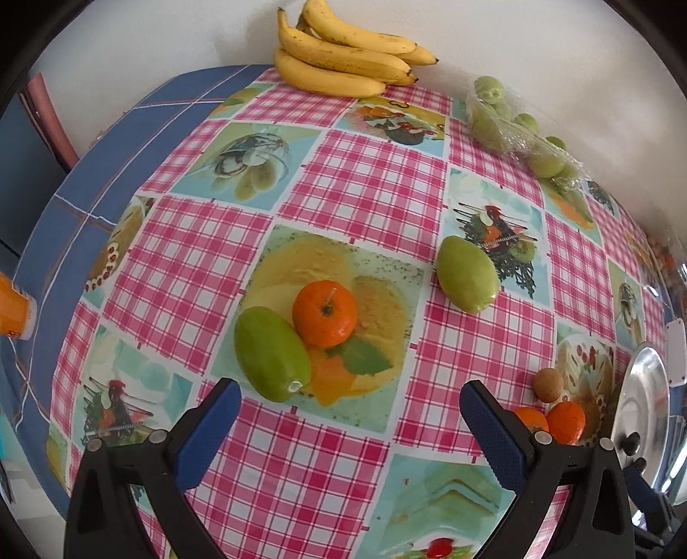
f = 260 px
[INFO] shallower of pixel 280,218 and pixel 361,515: pixel 361,515
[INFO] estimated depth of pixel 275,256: 6.9 inches
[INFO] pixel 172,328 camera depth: 6.0 inches
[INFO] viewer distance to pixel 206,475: 4.8 inches
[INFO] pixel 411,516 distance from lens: 4.9 inches
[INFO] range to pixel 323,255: 7.0 inches
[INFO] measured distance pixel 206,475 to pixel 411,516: 5.2 inches
